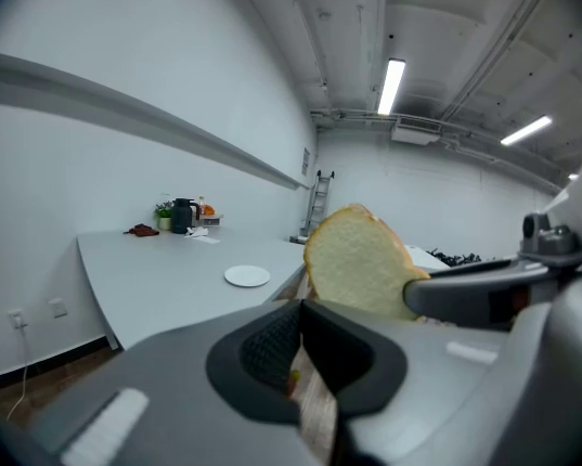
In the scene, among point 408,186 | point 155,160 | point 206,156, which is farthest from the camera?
point 408,186

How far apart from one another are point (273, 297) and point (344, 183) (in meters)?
3.436

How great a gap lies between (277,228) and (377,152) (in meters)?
2.758

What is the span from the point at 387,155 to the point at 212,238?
3772mm

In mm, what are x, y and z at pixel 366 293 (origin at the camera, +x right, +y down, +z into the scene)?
(72, 59, 146)

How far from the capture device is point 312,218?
3.703 meters

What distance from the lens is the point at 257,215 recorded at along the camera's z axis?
80.98 inches

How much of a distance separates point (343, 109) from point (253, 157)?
6.855 feet

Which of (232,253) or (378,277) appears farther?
(232,253)

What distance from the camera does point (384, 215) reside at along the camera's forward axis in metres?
3.242

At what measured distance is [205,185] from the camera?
1239mm

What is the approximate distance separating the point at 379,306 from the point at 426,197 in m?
4.079

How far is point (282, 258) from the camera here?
30.30 inches

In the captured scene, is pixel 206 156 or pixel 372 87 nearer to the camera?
pixel 206 156

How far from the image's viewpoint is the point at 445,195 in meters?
2.750

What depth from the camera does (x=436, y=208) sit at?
2868 millimetres

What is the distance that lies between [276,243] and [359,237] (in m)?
0.890

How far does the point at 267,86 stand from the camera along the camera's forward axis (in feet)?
4.596

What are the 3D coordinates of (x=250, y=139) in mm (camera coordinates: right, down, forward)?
(-396, -907, 1423)

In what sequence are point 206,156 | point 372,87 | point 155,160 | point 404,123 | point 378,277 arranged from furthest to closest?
point 404,123, point 372,87, point 206,156, point 155,160, point 378,277

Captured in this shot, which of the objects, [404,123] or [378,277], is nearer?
[378,277]

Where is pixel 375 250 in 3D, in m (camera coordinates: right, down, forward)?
(0.080, 0.018, 0.145)

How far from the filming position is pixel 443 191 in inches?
108.59
